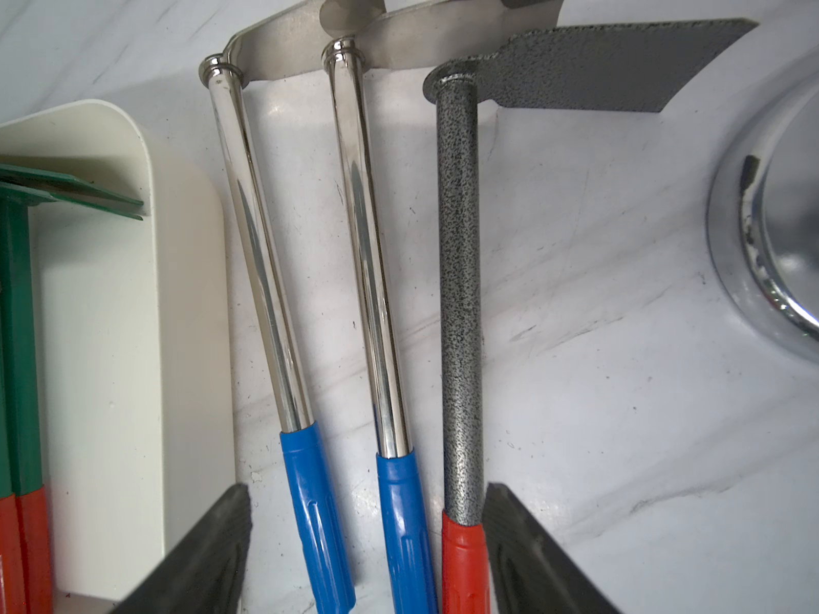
Prompt: can u tell if the blue grip @ column 311, row 491 is left or right of gripper
Response: left

Prompt: What left-right shift would put the TCP in line with the speckled grey hoe @ column 615, row 67?
Response: 0.115 metres to the right

Prompt: how far forward along the gripper's pointing direction is the speckled grey hoe @ column 615, row 67 relative to the finger tips
Response: approximately 0.130 metres

